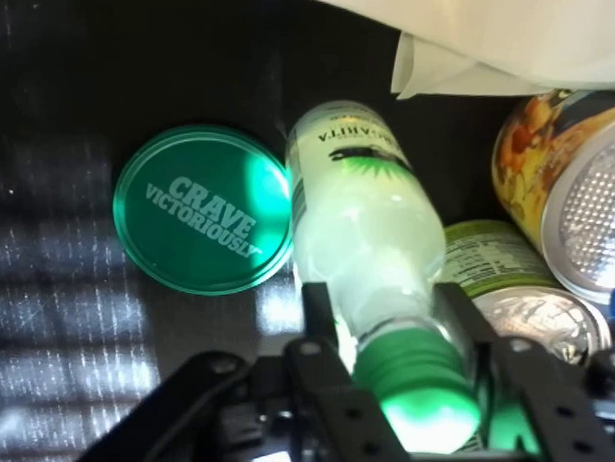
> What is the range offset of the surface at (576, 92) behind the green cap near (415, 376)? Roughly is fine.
11 cm
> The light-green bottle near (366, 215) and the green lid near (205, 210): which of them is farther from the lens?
The green lid
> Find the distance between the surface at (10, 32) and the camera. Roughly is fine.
24 cm
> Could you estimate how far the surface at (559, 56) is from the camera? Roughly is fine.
24 cm
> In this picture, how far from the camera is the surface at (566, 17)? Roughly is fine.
23 cm
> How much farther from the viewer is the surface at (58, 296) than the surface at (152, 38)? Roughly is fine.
5 cm
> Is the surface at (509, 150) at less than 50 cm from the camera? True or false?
True
